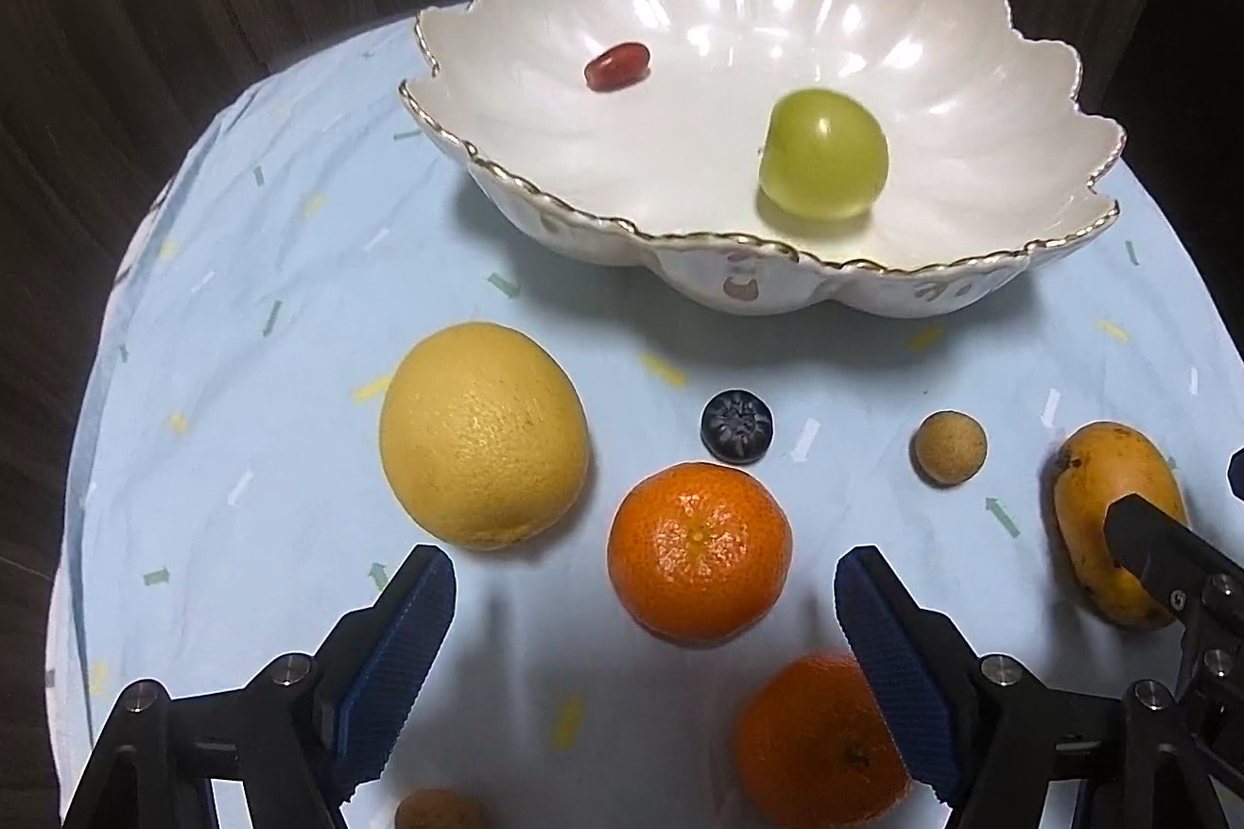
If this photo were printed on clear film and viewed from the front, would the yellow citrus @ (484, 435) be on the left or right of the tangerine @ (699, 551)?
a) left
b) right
a) left
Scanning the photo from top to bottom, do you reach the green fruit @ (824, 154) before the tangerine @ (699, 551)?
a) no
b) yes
b) yes
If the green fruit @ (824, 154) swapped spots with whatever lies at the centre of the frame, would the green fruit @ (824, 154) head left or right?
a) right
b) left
b) left
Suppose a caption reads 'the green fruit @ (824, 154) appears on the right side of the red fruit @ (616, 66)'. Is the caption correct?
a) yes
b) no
a) yes
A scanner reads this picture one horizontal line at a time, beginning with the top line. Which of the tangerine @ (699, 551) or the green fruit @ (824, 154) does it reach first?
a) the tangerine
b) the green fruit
b) the green fruit
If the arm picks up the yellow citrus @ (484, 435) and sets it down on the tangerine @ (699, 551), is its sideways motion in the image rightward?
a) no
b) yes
b) yes
